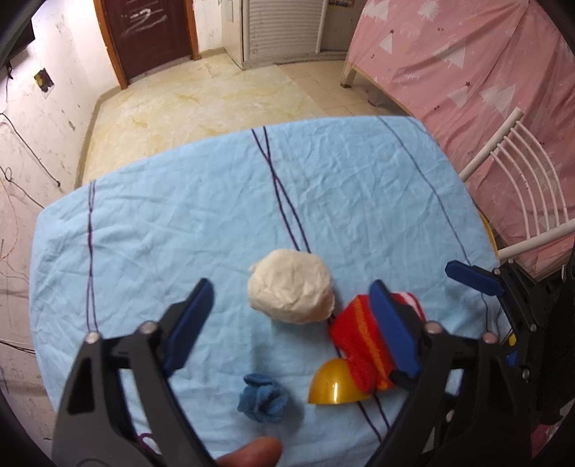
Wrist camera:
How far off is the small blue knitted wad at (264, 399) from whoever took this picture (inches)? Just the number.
3.9

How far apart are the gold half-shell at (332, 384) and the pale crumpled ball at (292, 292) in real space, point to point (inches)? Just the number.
2.5

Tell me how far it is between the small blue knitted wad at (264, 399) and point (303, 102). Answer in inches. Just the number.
64.3

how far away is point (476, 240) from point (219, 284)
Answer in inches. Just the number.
10.9

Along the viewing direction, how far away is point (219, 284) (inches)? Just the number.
6.1

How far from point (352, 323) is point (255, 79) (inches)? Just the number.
74.4

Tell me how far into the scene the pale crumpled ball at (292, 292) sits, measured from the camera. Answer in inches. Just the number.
4.7

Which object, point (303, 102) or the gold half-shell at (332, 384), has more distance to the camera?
point (303, 102)

